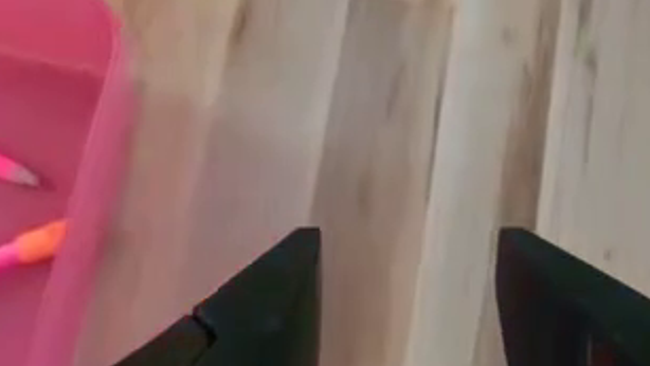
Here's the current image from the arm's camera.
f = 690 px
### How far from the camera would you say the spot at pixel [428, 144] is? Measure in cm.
Approx. 26.7 centimeters

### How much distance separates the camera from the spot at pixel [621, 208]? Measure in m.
Approx. 0.268 meters

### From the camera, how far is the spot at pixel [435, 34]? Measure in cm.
Approx. 27.4 centimeters

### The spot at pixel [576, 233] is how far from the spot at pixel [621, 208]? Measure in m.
Approx. 0.022 meters

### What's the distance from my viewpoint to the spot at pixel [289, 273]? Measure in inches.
Approx. 3.4 inches

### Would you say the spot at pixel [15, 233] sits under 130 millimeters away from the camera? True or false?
False

